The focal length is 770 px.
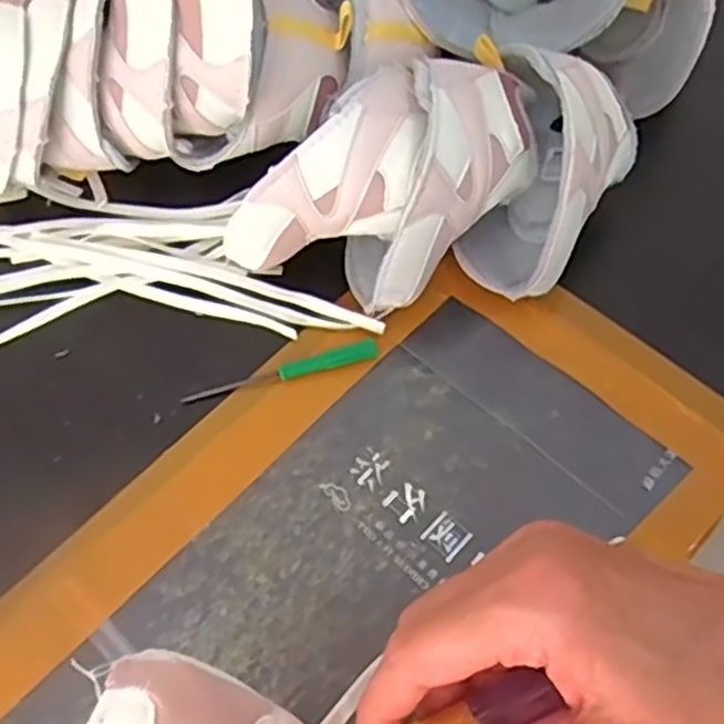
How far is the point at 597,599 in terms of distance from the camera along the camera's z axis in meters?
0.199

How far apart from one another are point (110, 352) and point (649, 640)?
29.5cm

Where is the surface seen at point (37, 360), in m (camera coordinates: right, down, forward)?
(-0.166, -0.001, 0.395)

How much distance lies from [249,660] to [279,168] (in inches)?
8.39

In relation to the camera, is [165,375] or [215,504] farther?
[165,375]

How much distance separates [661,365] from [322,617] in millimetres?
202

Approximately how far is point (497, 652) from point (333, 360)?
0.200 metres

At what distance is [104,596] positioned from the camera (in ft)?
1.095

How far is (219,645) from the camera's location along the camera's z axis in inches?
12.64

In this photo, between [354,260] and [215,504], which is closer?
[215,504]

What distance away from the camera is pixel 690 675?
0.196m

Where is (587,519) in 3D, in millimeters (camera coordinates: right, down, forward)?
(100, 70, 343)

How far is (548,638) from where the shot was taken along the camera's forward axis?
19.8 cm

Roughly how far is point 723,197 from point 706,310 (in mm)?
73

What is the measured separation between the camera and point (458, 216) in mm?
363

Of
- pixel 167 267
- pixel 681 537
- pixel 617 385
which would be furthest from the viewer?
pixel 167 267

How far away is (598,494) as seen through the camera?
1.144ft

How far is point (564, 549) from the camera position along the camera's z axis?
8.43 inches

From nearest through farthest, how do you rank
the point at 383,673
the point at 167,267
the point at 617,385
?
the point at 383,673
the point at 617,385
the point at 167,267

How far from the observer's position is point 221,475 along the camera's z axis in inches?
14.17

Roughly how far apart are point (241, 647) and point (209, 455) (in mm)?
88

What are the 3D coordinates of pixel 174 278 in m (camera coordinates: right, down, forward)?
(-0.100, -0.045, 0.413)

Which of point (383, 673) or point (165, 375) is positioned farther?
point (165, 375)
